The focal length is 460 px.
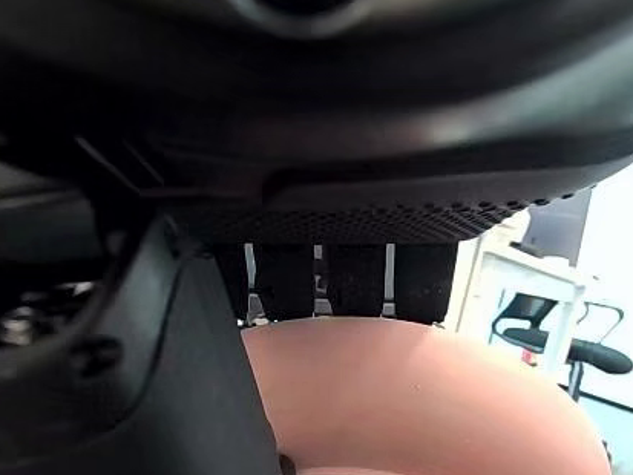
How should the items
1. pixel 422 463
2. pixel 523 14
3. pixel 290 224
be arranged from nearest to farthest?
pixel 523 14 < pixel 290 224 < pixel 422 463

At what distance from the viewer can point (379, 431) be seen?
107 millimetres

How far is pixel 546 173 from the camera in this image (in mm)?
62

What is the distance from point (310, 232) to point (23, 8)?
0.042 m

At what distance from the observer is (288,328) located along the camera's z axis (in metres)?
0.117

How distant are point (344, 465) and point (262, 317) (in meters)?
0.045

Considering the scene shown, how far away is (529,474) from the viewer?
0.104 metres

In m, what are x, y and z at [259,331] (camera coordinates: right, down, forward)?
(-0.015, 0.024, 0.118)

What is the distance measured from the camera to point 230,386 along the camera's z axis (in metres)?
0.066

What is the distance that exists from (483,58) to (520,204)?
0.026 metres

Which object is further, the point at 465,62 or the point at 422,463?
the point at 422,463

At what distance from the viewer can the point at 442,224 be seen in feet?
0.252

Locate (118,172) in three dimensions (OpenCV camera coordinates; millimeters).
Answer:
(-22, -7, 56)

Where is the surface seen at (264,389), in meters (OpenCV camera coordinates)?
(-0.013, 0.038, 0.113)

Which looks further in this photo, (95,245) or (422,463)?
(422,463)

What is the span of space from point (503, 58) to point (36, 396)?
0.059 metres

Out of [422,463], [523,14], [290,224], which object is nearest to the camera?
[523,14]

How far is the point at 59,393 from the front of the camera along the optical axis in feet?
0.151

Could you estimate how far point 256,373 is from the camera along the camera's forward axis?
0.375 ft

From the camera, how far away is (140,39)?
48mm

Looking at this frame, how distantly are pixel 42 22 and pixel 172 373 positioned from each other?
0.119ft

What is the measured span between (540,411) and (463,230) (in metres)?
0.058

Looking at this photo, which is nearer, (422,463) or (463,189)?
(463,189)
